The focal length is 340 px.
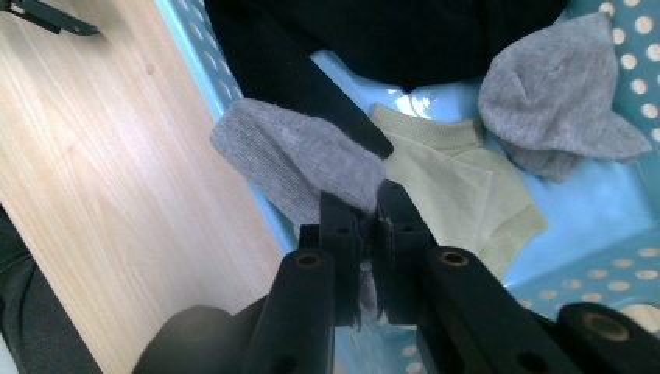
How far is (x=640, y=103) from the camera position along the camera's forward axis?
0.620ft

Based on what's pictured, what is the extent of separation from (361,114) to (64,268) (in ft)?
0.80

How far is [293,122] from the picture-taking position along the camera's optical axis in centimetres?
10.3

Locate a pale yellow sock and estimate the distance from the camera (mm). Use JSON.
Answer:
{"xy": [458, 187], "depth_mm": 202}

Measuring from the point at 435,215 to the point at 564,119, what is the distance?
0.281 feet

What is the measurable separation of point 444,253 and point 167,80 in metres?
0.22

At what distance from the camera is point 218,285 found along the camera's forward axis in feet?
0.79

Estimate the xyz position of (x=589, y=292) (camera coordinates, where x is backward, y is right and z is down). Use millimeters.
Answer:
(-193, 149, 61)

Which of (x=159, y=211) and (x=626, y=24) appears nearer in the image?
(x=626, y=24)

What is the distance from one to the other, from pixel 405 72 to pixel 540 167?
100mm

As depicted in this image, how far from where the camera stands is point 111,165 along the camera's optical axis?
0.24 metres

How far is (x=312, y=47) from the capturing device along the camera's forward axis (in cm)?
20.9

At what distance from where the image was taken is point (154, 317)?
9.80 inches

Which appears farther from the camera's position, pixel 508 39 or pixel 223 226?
pixel 223 226

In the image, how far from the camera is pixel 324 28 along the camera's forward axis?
20.2 cm

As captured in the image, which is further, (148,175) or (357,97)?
(148,175)

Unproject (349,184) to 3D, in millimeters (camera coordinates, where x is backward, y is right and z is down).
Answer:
(-108, 6, -1)

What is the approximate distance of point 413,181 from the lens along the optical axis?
0.21 metres
